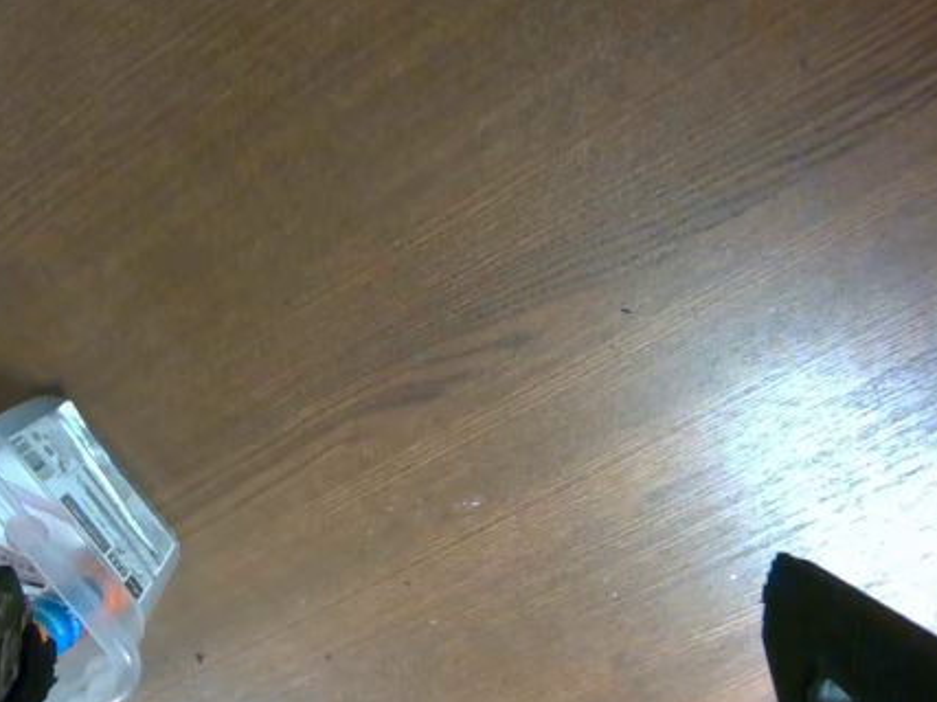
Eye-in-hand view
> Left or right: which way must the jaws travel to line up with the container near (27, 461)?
left
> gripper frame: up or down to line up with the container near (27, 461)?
down
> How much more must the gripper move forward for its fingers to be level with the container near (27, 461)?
7.1in
